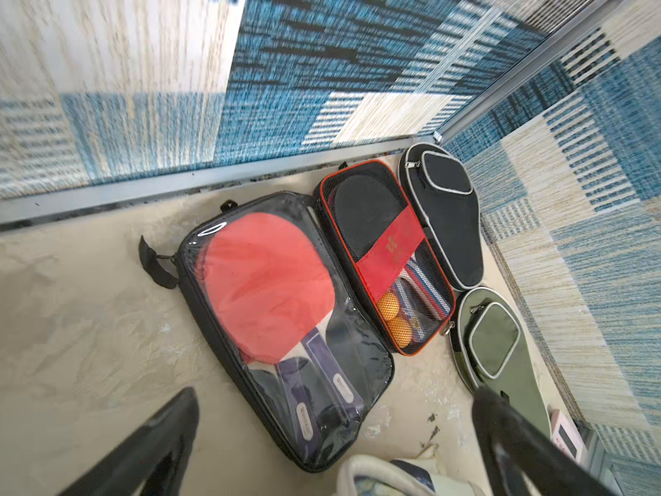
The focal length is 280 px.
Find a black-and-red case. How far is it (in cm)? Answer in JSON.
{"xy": [398, 281], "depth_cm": 40.2}
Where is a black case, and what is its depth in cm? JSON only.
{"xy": [431, 174], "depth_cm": 51.3}
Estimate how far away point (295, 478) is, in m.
0.29
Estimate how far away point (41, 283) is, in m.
0.24
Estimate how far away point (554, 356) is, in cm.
63.7
